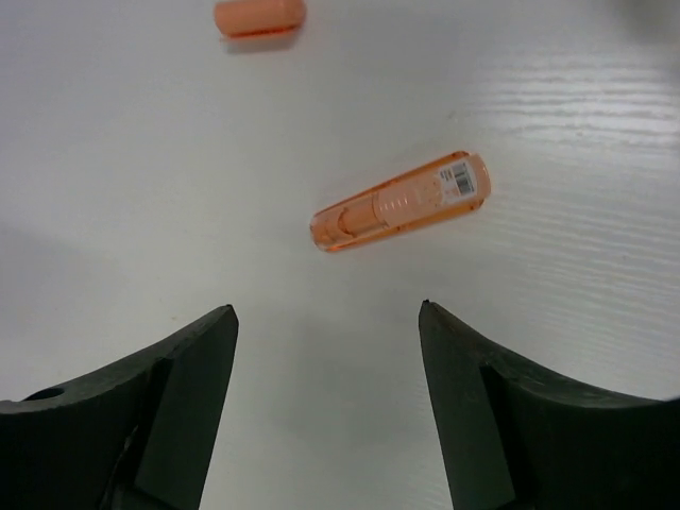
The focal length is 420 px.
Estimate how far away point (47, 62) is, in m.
0.269
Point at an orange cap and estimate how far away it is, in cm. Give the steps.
Location: (239, 18)
Endpoints: (215, 19), (304, 19)
Size in pixels = 304 − 215 = 89 px
Physical size ≈ 4.4 cm
Distance from the camera = focal length × physical size / size in pixels = 420 × 4.4 / 89 = 20.8 cm
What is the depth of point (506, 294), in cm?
19.4
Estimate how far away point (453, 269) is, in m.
0.201
